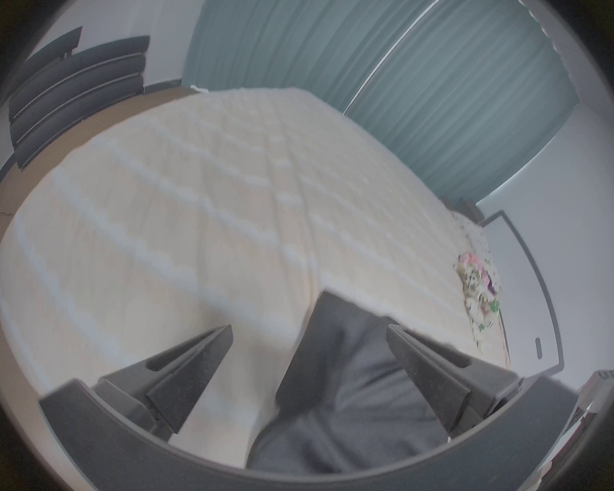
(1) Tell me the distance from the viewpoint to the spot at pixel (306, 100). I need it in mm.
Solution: 661
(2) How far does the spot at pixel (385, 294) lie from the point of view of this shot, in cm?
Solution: 22.8
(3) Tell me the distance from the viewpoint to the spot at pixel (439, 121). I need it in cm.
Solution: 96.7
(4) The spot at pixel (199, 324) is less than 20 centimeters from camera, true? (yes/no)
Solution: Yes.
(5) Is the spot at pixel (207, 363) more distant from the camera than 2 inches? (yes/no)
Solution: Yes.
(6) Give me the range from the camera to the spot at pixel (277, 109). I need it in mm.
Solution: 399
